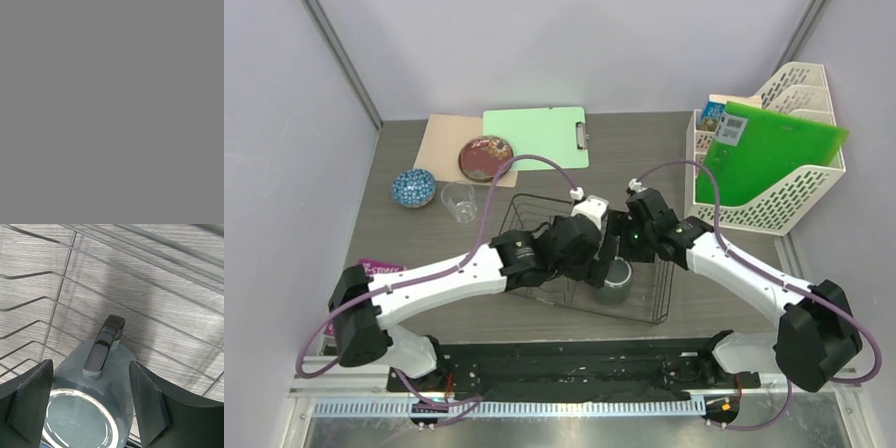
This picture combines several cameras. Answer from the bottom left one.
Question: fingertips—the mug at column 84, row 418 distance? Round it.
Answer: I'd put it at 4cm.

